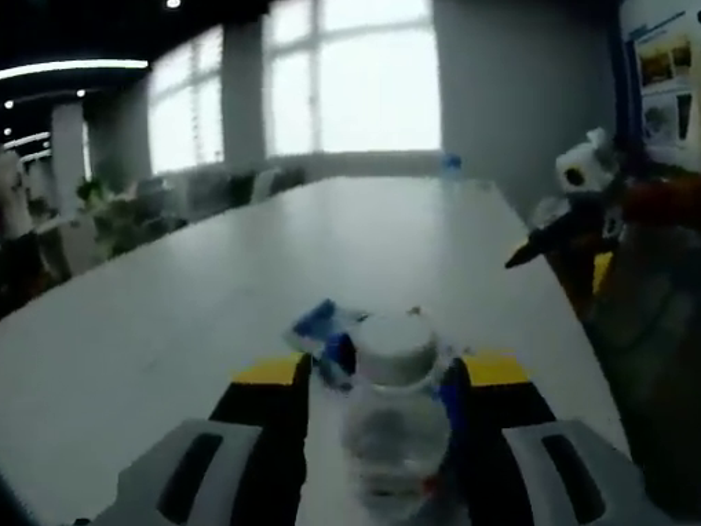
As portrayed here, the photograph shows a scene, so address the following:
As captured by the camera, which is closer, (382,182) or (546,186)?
(382,182)

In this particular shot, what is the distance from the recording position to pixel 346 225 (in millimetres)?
906

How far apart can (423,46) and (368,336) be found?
2.527 metres

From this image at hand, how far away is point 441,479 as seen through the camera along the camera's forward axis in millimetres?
177

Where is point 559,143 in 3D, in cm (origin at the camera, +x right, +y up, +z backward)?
(164.4, 91.4, -173.2)

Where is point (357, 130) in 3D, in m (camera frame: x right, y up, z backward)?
(0.044, 1.139, -2.339)

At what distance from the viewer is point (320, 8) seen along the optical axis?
195.2cm

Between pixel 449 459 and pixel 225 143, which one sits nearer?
pixel 449 459

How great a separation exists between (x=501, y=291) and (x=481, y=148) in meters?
1.974

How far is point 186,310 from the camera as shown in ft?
1.500

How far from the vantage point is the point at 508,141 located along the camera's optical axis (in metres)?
1.896

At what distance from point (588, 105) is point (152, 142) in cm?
529.3

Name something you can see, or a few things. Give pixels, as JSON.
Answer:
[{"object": "clear plastic bottle", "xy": [393, 428]}]

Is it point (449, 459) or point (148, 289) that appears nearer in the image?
point (449, 459)

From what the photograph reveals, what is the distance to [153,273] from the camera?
611 millimetres

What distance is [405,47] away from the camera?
1.886 m

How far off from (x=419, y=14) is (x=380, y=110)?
3.130 ft

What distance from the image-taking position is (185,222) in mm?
2186
